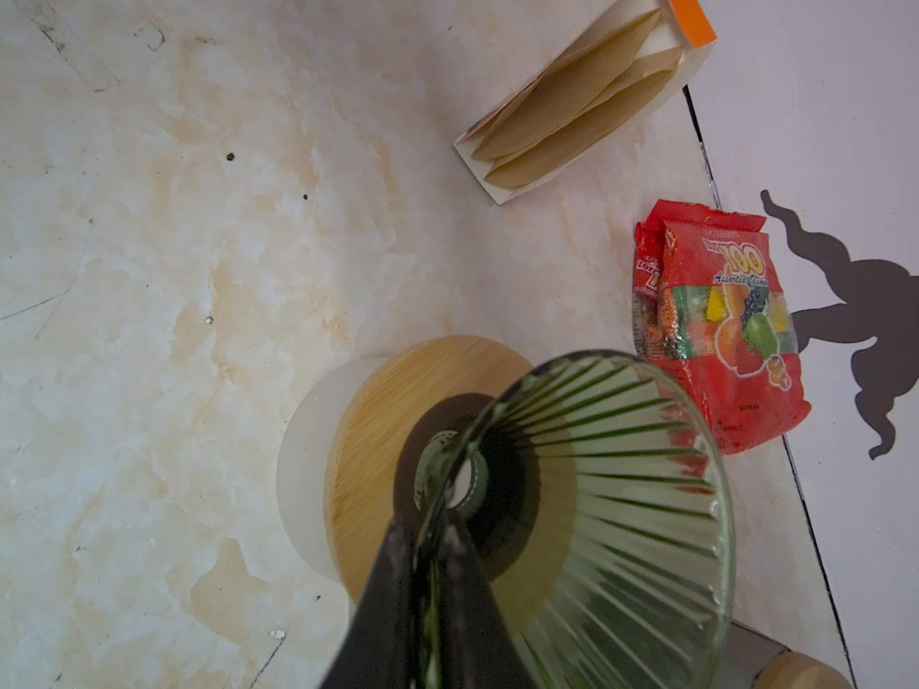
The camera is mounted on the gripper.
Estimate how much forward motion is left before the fingertips draw level with the red candy bag at [718, 338].
approximately 208 mm
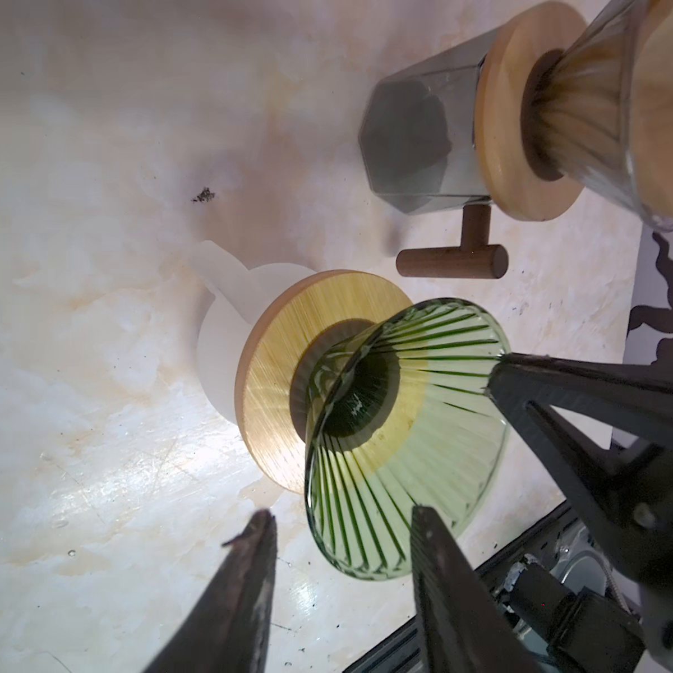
Estimate how much forward motion is left before the fingertips draw level with the round wooden disc at [332, 298].
approximately 85 mm
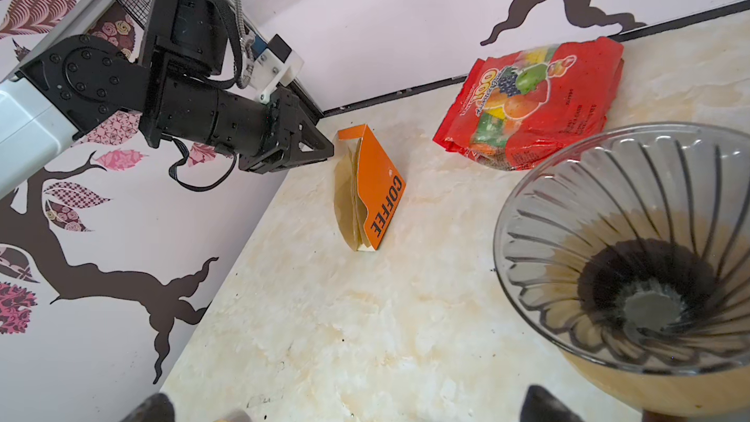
Estimate how much forward motion is left before the fingertips draw level with the red snack bag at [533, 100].
approximately 334 mm
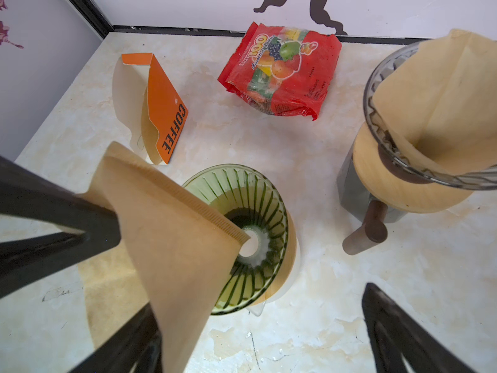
Estimate how much forward motion is left before the fingertips draw level with the orange filter box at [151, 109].
approximately 253 mm
